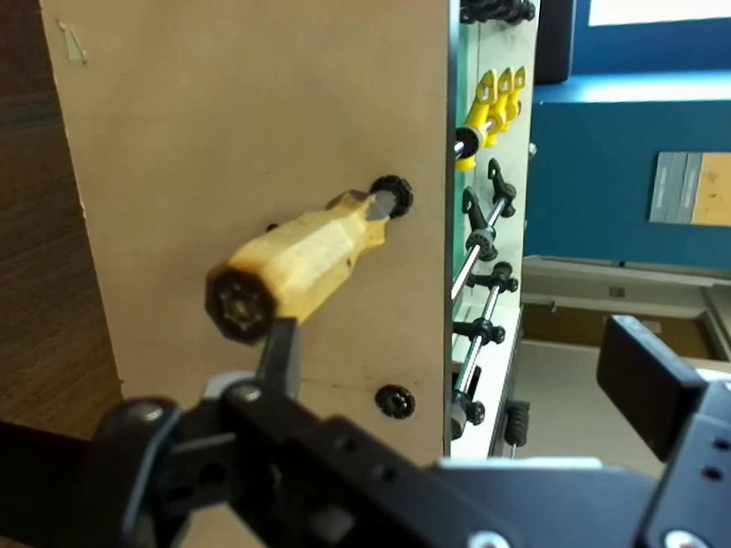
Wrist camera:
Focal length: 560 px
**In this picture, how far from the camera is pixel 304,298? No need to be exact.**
I'd estimate 8 in.

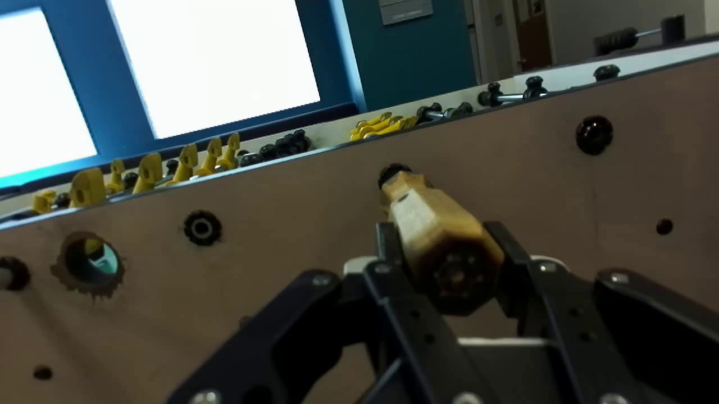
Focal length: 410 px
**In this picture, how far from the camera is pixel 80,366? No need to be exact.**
I'd estimate 13 in.

